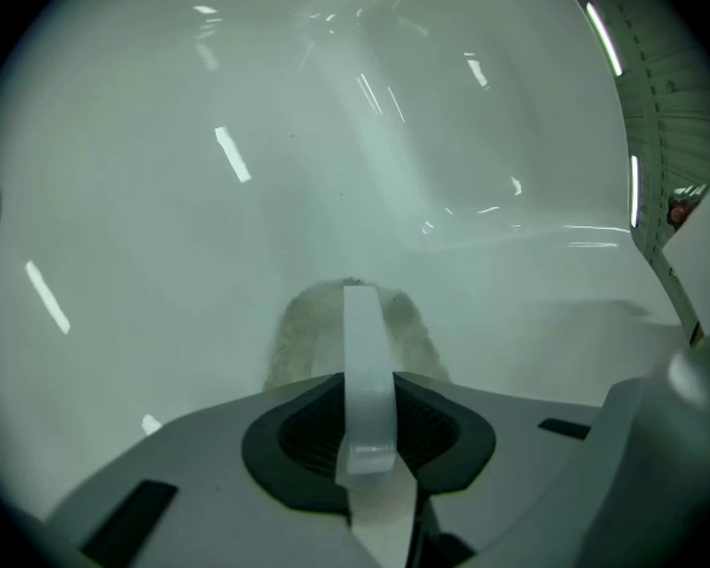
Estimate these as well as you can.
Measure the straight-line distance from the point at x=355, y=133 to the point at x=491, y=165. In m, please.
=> 0.230 metres
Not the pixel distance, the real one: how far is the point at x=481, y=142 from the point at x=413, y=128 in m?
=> 0.116 metres
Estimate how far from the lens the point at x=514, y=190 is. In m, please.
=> 0.240 metres
